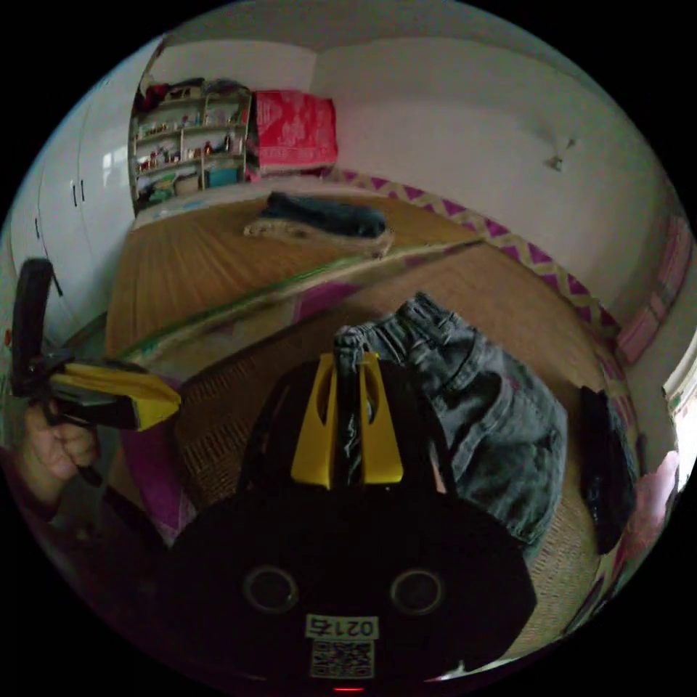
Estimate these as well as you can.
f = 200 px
Of the spot at (263, 363) and the spot at (502, 208), which is a longer way from the camera? Format: JSON
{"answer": "spot at (502, 208)"}
Let me know how far beyond the spot at (508, 314) the spot at (435, 254) sits along the viewing direction. Answer in cm. Format: JSON
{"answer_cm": 19.6}
Find the real distance, not the image one, between the spot at (518, 239) and the spot at (508, 314). Answer in cm. Format: JSON
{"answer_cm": 160.0}
Can you tell how far the spot at (518, 239) is from the camera in cm? Format: JSON
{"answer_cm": 136.0}
depth from camera for the spot at (427, 242)
Answer in cm. Format: JSON
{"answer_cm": 86.7}
In this picture, how far from the camera is the spot at (438, 296) in cm? Format: JSON
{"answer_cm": 51.9}
